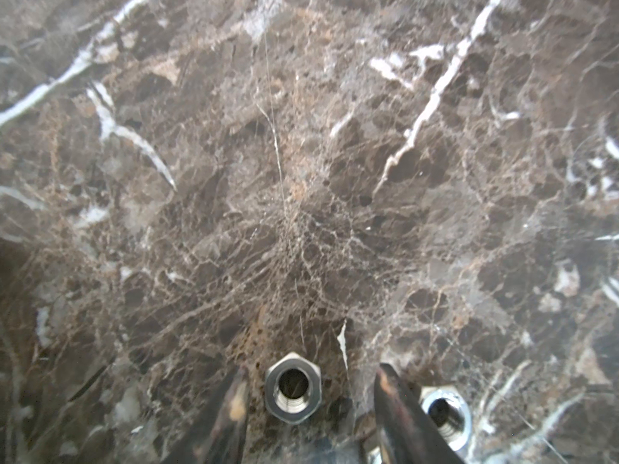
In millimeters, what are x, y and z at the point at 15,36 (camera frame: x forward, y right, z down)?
(141, -160, -100)

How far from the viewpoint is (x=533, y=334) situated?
11.7cm

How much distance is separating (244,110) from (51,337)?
0.422ft

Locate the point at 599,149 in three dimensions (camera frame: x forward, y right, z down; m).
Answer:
(0.137, 0.155, -0.041)

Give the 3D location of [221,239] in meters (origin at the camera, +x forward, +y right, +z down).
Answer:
(0.122, -0.041, 0.003)

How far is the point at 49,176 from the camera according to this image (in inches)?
4.95

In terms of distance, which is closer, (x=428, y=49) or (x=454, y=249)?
(x=454, y=249)

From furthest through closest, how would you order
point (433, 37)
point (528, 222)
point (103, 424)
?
point (433, 37) > point (528, 222) > point (103, 424)

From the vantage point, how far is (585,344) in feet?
0.383

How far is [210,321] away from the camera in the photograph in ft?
0.375

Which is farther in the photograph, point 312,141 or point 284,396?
point 312,141

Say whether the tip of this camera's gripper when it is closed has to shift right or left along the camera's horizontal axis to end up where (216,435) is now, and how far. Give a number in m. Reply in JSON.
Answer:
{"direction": "left", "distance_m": 0.024}

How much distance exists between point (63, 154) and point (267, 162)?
0.328ft

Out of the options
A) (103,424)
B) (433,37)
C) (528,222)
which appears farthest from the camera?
(433,37)

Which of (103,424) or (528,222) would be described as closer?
(103,424)

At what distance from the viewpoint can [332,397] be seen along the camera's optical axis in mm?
110

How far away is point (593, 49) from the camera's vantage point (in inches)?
5.90

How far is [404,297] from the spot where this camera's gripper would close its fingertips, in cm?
5.3

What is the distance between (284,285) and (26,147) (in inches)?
5.60

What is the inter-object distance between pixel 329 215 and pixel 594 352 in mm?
133

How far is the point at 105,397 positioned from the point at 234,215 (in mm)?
87

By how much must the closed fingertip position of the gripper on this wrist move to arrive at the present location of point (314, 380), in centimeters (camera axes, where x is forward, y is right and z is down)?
(0.8, 0.1, 0.5)

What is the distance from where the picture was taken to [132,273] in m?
0.118

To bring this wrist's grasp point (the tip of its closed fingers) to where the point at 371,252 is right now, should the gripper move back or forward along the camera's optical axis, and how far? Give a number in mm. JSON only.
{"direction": "forward", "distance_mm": 27}

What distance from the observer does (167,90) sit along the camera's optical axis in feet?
0.449

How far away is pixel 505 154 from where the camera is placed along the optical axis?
0.135m

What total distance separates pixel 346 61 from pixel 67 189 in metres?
0.154
